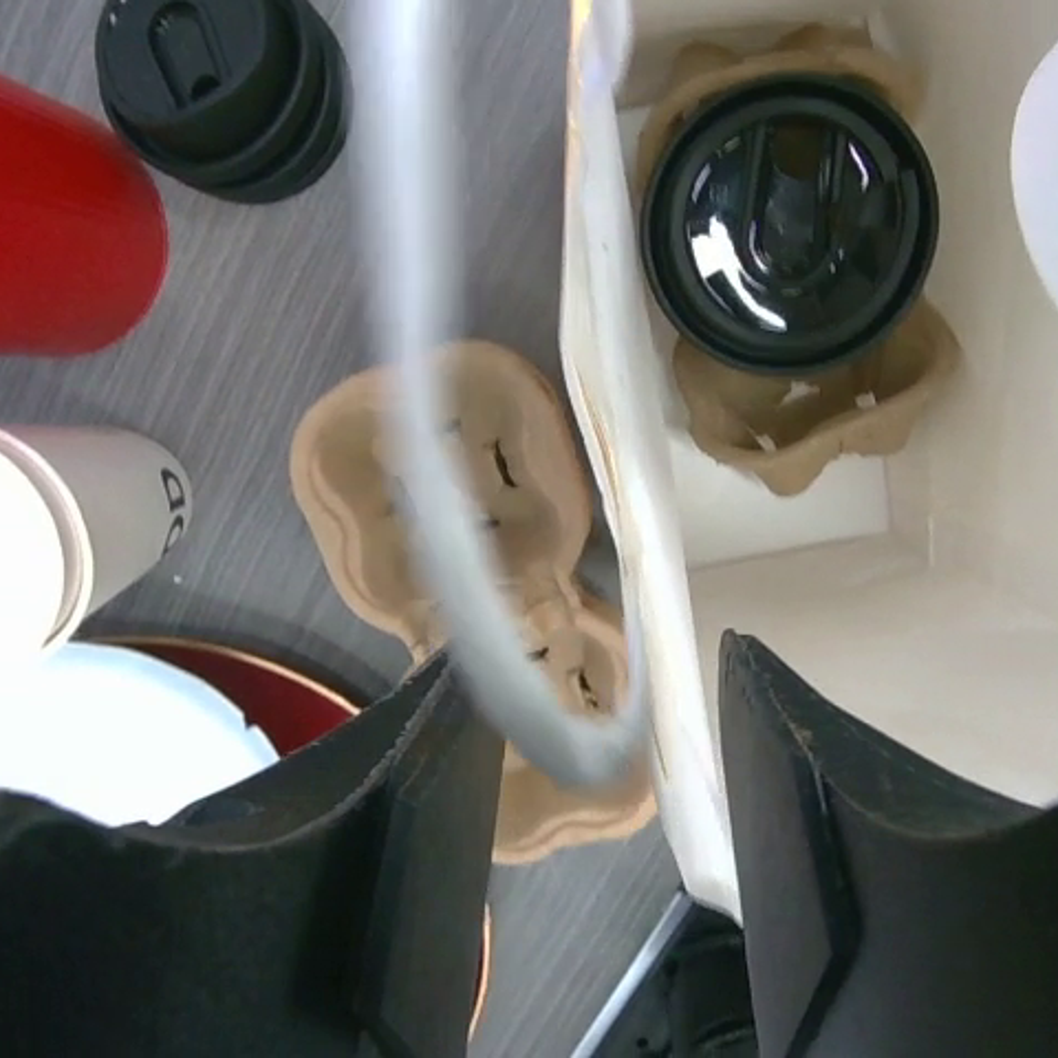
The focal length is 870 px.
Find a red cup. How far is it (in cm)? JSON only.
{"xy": [42, 214], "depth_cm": 28.8}
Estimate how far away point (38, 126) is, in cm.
29.7
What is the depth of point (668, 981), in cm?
43.7
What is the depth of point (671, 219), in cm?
26.1
